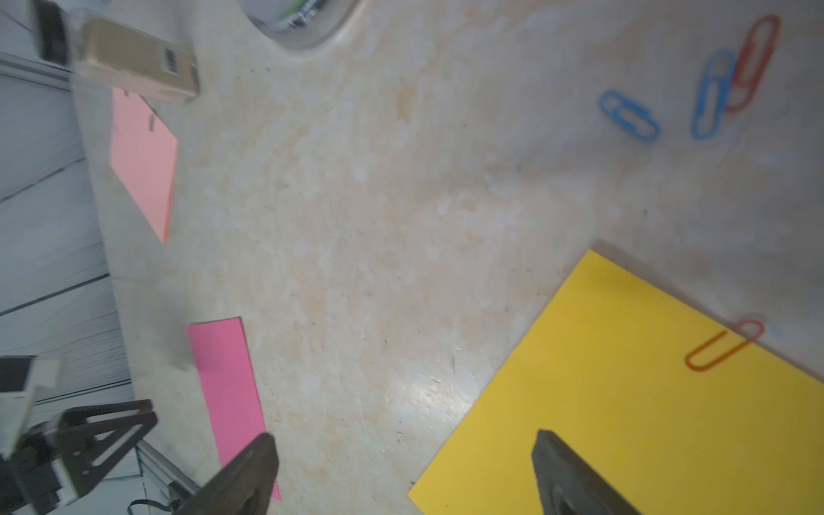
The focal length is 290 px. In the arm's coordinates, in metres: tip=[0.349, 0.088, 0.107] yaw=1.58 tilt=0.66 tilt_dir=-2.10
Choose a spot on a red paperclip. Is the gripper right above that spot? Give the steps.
Red paperclip: pixel (724, 346)
Where the gripper would land: (495, 347)
Offset right in the image ≈ 0.092 m
Offset up in the image ≈ 0.021 m
Image right, in the arm's axes = (cos(yaw), sin(yaw)) = (cos(1.58), sin(1.58)) = (-0.009, 1.000)
Image up, in the arm's axes = (-sin(yaw), cos(yaw)) = (-1.000, -0.009)
Move = offset right × image right + offset up × image up = 0.092 × (-0.009, 1.000) + 0.021 × (-1.000, -0.009) = (-0.022, 0.092) m
New position = tip + move = (0.349, 0.088) + (-0.022, 0.092) = (0.327, 0.180) m
Length of the move = √((-0.022)² + 0.092²) = 0.095 m
Lined up (within 0.02 m)? 0.095 ≥ 0.02, so no
